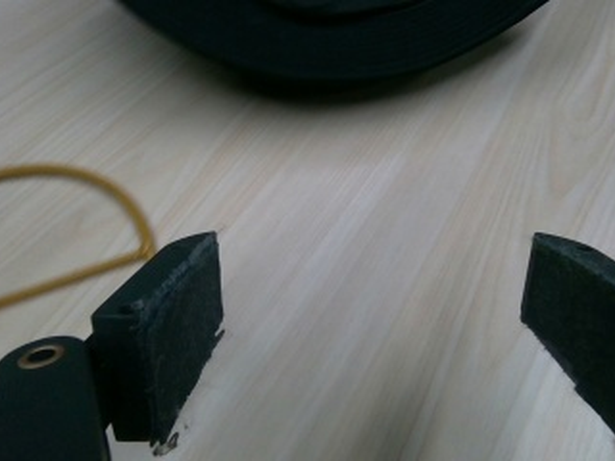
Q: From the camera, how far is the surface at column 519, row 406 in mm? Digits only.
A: 133
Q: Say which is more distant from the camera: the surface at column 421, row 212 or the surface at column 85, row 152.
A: surface at column 85, row 152
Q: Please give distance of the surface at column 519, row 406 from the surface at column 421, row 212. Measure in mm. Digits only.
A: 84
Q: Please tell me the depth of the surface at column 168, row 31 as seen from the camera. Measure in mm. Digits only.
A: 190
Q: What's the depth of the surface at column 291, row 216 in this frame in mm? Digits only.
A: 188
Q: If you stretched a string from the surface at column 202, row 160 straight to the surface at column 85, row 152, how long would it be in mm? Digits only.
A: 66
